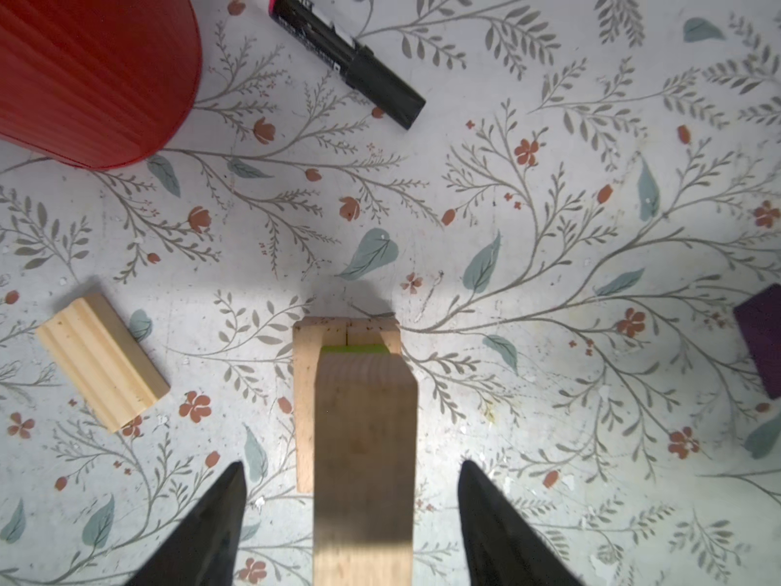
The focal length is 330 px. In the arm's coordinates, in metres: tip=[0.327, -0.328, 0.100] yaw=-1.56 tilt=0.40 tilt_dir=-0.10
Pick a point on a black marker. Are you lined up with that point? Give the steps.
Black marker: pixel (352, 59)
Where the gripper would land: (348, 483)
Offset right in the image: about 0.005 m
Offset up in the image: about 0.147 m
Image right, in the arm's axes = (cos(yaw), sin(yaw)) = (cos(-1.56), sin(-1.56)) = (0.011, -1.000)
Image up, in the arm's axes = (-sin(yaw), cos(yaw)) = (1.000, 0.011)
Move = offset right * image right + offset up * image up = 0.005 * (0.011, -1.000) + 0.147 * (1.000, 0.011) = (0.147, -0.003) m
Target = tip + move = (0.327, -0.328) + (0.147, -0.003) = (0.474, -0.331) m
Distance to move = sqrt(0.147^2 + (-0.003)^2) = 0.147 m
Lined up (within 0.02 m)? 0.147 >= 0.02, so no
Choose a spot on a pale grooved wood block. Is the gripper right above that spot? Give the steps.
Pale grooved wood block: pixel (88, 340)
Where the gripper would land: (348, 483)
Offset right in the image: about -0.124 m
Offset up in the image: about 0.024 m
Image right, in the arm's axes = (cos(yaw), sin(yaw)) = (cos(-1.56), sin(-1.56)) = (0.011, -1.000)
Image up, in the arm's axes = (-sin(yaw), cos(yaw)) = (1.000, 0.011)
Move = offset right * image right + offset up * image up = -0.124 * (0.011, -1.000) + 0.024 * (1.000, 0.011) = (0.023, 0.124) m
Target = tip + move = (0.327, -0.328) + (0.023, 0.124) = (0.350, -0.204) m
Distance to move = sqrt(0.023^2 + 0.124^2) = 0.126 m
Lined up (within 0.02 m)? 0.126 >= 0.02, so no
